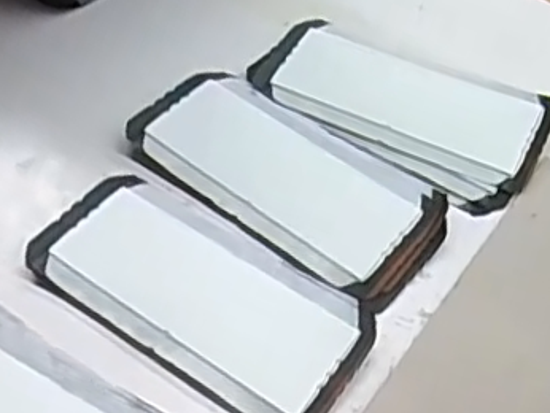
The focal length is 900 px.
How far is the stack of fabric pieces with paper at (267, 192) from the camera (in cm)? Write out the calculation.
Edge pixels: (153, 101), (426, 264)
True size: about 16.9 cm
Size in the image = sqrt((426 - 153)^2 + (264 - 101)^2) = 318 px
Depth = focal length * true size / size in the image = 900 * 16.9 / 318 = 47.8 cm
